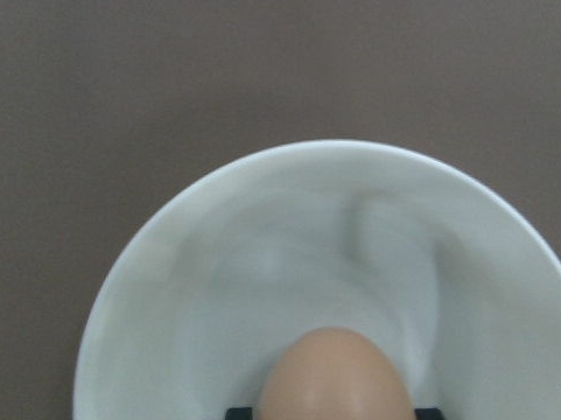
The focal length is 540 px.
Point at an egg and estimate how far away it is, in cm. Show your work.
Pixel: (332, 376)
Edges: (270, 373), (398, 373)
Apparent size = 398 - 270 = 128 px
Physical size ≈ 3.5 cm
Depth = focal length × physical size / apparent size = 540 × 3.5 / 128 = 14.8 cm
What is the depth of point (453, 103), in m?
0.174
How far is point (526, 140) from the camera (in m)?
0.172
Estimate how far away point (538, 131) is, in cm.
17.2
